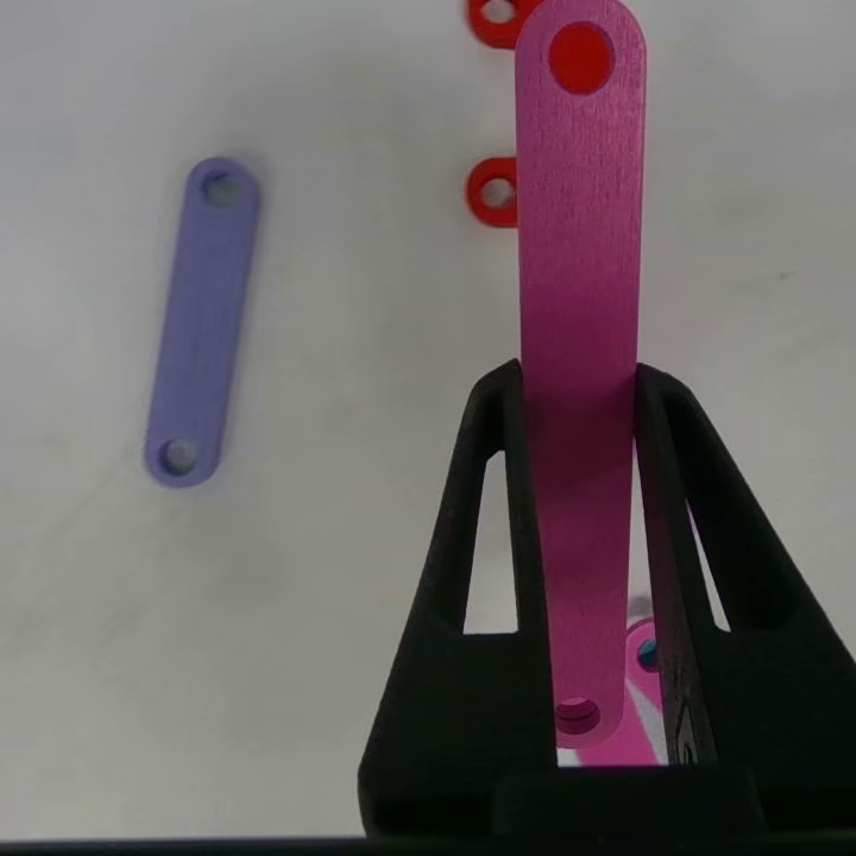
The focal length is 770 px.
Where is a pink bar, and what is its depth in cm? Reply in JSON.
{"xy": [581, 296], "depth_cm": 11.5}
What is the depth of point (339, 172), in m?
0.213
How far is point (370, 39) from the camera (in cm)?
21.4
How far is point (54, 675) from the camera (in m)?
0.204
